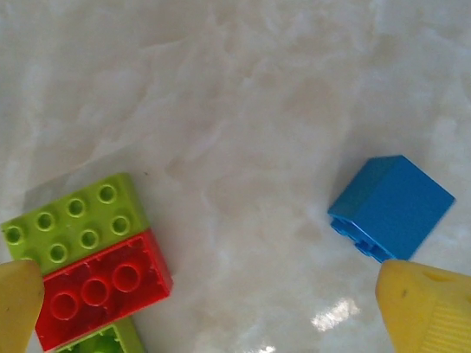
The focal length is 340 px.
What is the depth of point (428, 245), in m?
0.180
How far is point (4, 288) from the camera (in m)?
0.077
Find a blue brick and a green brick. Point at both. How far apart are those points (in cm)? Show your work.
Blue brick: at (390, 206), depth ≈ 14.9 cm
Green brick: at (74, 227), depth ≈ 16.1 cm
Gap across the image ≈ 14.4 cm
Depth gap = 16.1 - 14.9 = 1.2 cm
Straight-line distance = √(gap across the image² + depth gap²) = √(14.4² + 1.2²) = 14.4 cm
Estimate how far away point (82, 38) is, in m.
0.190
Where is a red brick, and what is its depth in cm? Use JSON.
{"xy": [105, 288], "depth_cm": 16.0}
